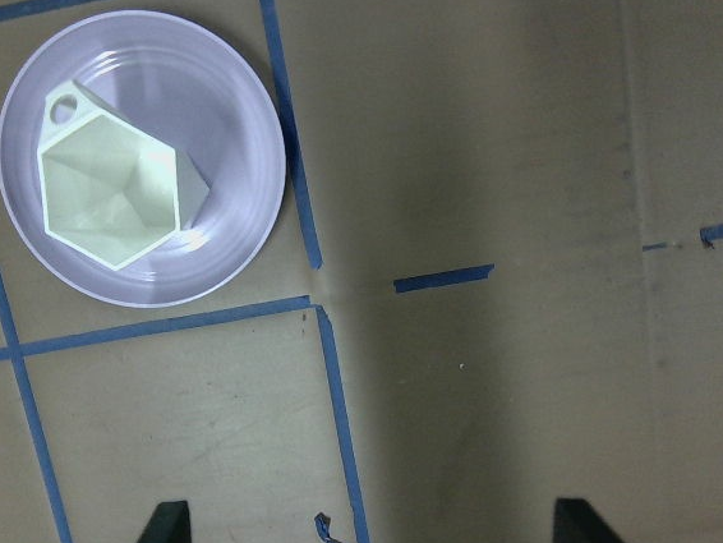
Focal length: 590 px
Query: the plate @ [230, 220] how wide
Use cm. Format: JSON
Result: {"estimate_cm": 20.1}
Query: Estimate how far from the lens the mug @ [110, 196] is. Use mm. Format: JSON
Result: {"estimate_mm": 408}
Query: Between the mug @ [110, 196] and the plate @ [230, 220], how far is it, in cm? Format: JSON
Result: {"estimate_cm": 8.3}
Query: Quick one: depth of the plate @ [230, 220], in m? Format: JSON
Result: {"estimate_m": 0.429}
